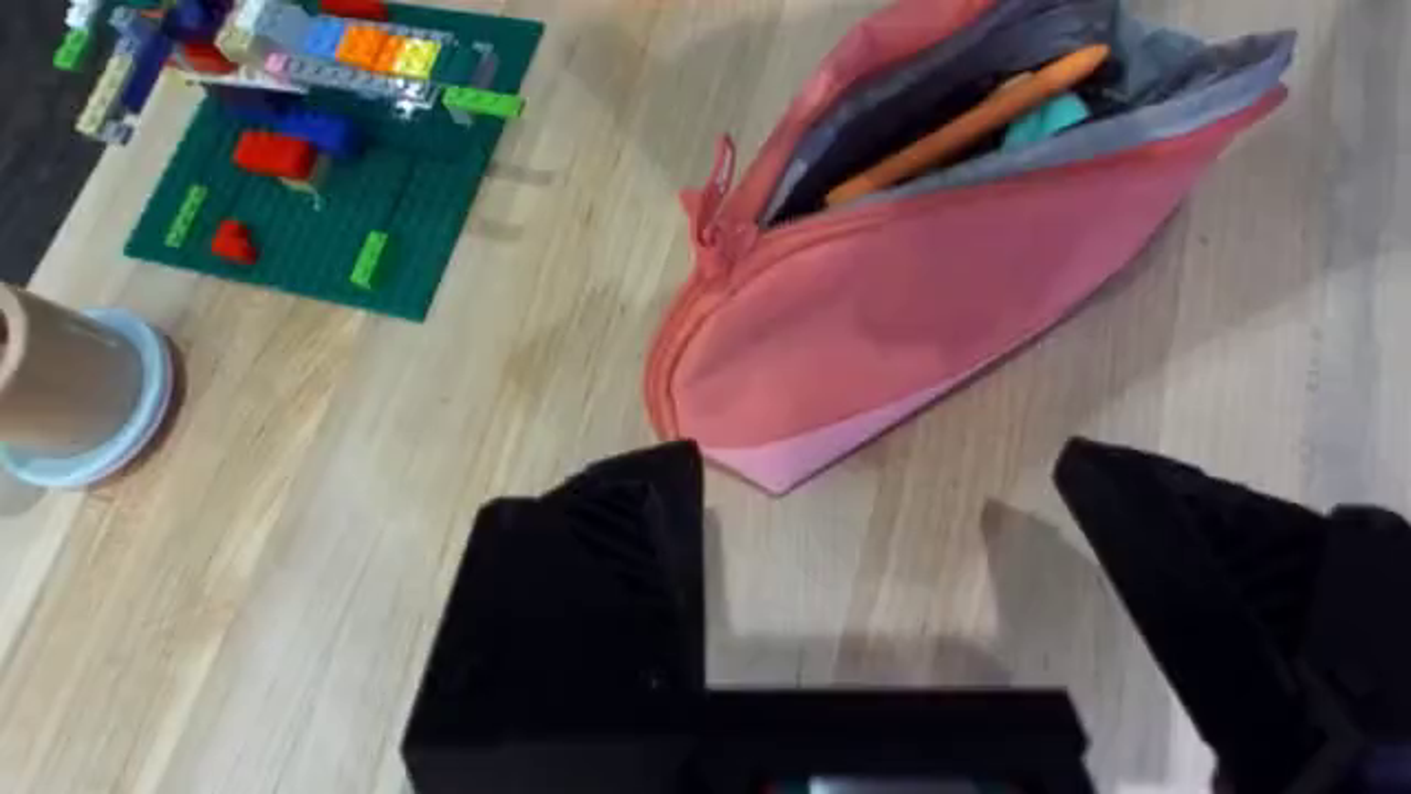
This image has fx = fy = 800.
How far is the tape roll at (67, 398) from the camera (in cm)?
31.7
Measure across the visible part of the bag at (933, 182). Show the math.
True size: about 12.0 cm
Edge pixels: (827, 58), (1054, 325)
Size in pixels = sqrt((1054 - 827)^2 + (325 - 58)^2) = 350 px
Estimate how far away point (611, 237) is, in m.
0.34
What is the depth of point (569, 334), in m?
0.33
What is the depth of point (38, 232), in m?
1.50
